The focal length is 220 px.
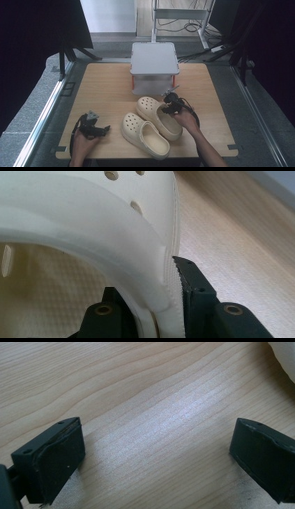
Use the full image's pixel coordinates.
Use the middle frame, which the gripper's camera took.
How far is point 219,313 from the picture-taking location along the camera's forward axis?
7.0 cm

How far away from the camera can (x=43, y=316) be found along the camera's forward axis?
136 millimetres

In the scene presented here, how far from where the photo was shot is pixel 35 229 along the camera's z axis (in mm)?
48

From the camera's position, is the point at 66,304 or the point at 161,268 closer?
the point at 161,268

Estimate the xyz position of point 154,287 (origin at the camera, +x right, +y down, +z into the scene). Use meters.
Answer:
(0.002, 0.010, 0.063)

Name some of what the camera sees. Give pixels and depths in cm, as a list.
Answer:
- rack (284, 176): 18.0 cm

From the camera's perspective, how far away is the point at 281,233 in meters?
0.177

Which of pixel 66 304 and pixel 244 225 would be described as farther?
pixel 244 225

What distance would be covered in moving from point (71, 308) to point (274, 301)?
14.7cm

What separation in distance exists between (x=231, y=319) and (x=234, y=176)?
0.505ft

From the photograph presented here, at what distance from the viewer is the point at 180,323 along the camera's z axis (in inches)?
2.74

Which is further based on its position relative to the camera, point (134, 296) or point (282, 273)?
point (282, 273)

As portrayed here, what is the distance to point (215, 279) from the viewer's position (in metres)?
0.168

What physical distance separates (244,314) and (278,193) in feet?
0.492

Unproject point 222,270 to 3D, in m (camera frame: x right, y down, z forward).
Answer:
(0.057, 0.012, 0.170)

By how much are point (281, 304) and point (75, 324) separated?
5.86 inches

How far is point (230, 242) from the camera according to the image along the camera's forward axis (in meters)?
0.175

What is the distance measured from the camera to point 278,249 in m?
0.174
